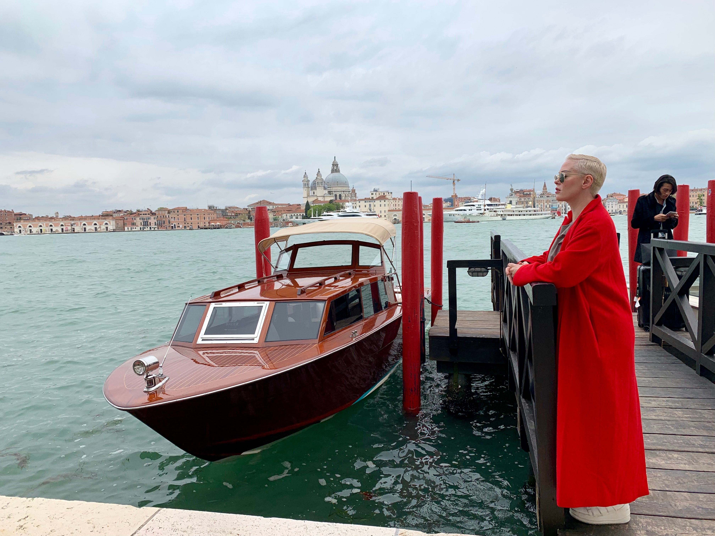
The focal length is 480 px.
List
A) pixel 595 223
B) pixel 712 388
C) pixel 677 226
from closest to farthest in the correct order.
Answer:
pixel 595 223
pixel 712 388
pixel 677 226

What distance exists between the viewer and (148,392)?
4.95 meters

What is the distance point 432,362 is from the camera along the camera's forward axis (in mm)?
9953

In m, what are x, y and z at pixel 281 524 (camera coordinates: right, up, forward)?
(-0.49, -1.65, 3.08)

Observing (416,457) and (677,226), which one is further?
(677,226)

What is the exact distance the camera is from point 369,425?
7086mm

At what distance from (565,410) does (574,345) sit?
357 mm

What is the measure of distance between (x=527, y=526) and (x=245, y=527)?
2.85m

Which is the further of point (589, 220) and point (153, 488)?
point (153, 488)

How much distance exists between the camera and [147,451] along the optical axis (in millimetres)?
6691

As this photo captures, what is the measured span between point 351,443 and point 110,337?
9566mm

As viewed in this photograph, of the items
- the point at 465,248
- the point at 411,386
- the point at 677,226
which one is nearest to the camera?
the point at 411,386

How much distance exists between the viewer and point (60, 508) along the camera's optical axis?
345 cm

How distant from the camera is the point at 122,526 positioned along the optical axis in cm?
311

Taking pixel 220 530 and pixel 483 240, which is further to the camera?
pixel 483 240

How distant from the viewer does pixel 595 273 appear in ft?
8.13

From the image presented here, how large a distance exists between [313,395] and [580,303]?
4114 mm

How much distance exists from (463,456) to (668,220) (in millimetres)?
4328

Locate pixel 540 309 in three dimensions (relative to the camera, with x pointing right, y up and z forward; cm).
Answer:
(102, -23, 266)

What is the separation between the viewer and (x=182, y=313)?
6758 mm

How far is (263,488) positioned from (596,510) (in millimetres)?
3831

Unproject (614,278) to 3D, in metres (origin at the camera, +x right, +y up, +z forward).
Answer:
(1.32, -0.06, 2.47)

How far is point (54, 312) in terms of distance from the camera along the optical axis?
17.5 meters
